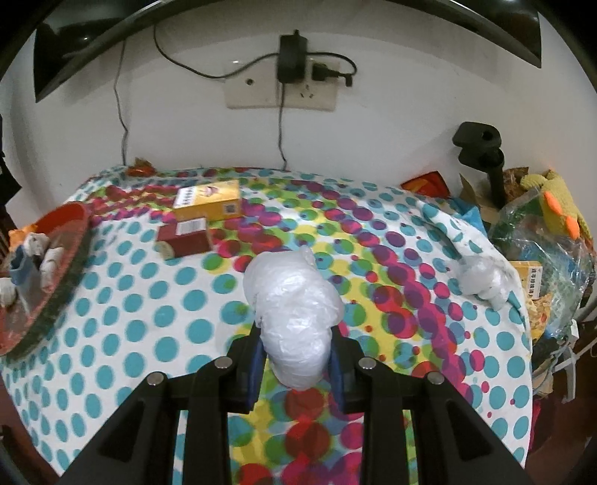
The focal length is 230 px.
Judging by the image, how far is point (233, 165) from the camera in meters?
0.385

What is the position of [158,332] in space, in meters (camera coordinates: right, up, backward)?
(-0.124, -0.068, -0.175)

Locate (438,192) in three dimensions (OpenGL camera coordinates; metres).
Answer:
(0.255, 0.115, -0.337)

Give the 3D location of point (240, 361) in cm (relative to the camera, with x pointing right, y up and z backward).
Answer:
(-2.1, -4.0, -8.0)

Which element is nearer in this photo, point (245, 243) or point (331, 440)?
point (331, 440)

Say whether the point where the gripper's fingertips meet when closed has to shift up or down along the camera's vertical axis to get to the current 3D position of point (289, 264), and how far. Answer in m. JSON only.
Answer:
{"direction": "up", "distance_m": 0.033}

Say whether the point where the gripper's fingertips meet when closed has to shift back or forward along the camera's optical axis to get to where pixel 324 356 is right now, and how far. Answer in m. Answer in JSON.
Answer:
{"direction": "back", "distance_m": 0.040}

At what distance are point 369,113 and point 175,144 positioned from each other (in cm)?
35.1

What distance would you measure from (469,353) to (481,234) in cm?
16.2

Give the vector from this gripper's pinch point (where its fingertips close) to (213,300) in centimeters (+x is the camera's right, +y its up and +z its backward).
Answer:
(-7.6, -0.4, -7.3)

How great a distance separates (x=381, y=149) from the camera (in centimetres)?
32.1

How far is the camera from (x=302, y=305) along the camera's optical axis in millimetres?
96

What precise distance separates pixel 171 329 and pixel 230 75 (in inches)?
13.95

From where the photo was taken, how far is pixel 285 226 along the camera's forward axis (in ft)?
0.906

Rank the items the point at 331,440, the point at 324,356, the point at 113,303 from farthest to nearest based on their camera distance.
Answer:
1. the point at 113,303
2. the point at 331,440
3. the point at 324,356

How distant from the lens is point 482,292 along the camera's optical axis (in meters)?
0.188

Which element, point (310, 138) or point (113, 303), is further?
point (310, 138)

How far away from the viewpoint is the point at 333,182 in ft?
1.166

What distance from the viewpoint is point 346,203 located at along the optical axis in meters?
0.314

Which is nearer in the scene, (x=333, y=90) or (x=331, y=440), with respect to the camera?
(x=331, y=440)

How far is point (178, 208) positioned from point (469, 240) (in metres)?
0.367

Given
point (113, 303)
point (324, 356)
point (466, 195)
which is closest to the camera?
point (324, 356)

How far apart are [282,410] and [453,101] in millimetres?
441

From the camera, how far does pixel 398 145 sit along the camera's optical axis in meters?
0.309

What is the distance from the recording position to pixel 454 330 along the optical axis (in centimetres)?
17.8

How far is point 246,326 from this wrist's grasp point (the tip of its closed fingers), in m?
0.074
